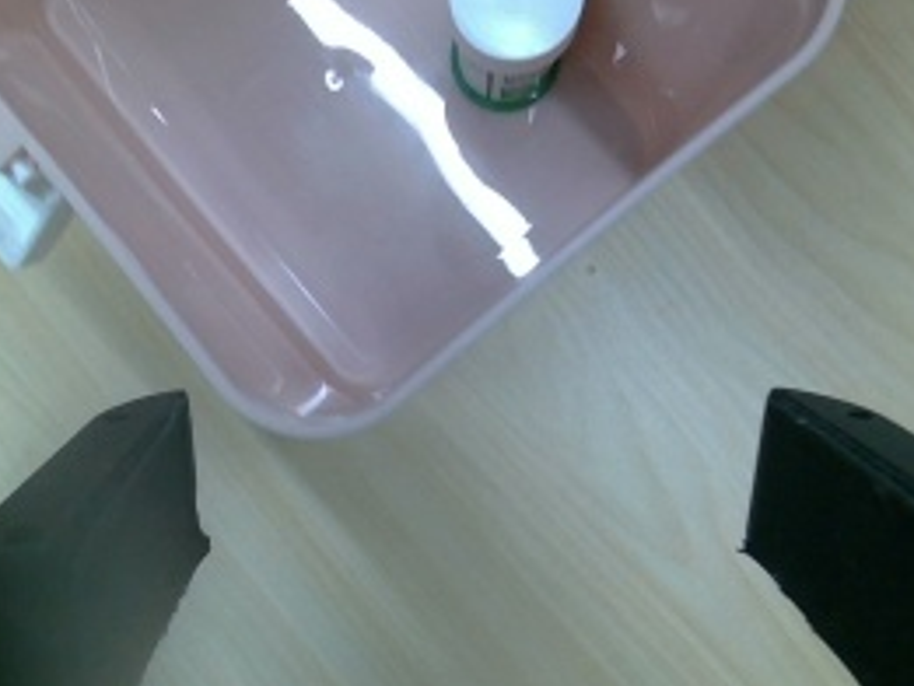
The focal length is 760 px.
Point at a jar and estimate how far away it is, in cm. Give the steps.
Position in the image: (513, 33)
Edges: (453, 40), (572, 40)
Size in pixels = 572 − 453 = 119 px
Real size ≈ 3.5 cm
Distance = focal length × real size ÷ size in pixels = 760 × 3.5 ÷ 119 = 22.4 cm
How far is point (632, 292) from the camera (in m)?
0.280
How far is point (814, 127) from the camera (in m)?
0.275
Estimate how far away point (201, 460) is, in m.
0.289
